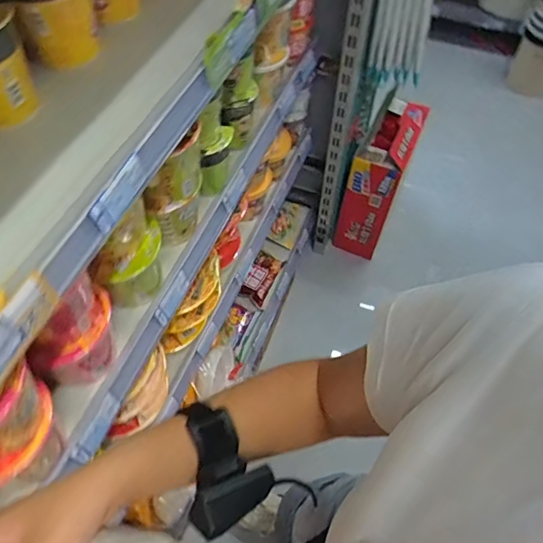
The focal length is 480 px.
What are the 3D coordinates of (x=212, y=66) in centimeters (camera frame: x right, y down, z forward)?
(-8.2, -28.5, 67.3)

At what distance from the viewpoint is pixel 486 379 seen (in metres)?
0.214

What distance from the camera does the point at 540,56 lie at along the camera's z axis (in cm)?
213.0

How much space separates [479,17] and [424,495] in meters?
2.431

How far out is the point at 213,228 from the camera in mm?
901

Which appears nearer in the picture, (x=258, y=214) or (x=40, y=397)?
(x=40, y=397)

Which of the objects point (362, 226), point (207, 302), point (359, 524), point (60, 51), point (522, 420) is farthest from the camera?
point (362, 226)

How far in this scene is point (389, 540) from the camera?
0.809 ft

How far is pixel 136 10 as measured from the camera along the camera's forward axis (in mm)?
726

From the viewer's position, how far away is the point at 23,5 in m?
0.577

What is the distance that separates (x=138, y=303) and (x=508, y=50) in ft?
7.068

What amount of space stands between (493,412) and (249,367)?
1093 mm

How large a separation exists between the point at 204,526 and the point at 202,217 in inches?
23.00

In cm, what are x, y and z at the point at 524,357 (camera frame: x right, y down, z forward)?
(10.7, 3.6, 20.4)

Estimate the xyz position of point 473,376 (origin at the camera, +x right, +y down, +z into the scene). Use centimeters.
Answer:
(9.2, 4.8, 22.0)

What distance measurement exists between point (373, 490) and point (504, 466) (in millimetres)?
85

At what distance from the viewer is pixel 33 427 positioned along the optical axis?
560 mm

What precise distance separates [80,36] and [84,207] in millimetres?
296

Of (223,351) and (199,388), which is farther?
(223,351)

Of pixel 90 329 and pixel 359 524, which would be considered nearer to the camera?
pixel 359 524

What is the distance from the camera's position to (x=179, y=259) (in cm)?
82.6

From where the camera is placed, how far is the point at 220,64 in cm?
69.2

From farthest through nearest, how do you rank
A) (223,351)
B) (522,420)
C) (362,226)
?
(362,226)
(223,351)
(522,420)
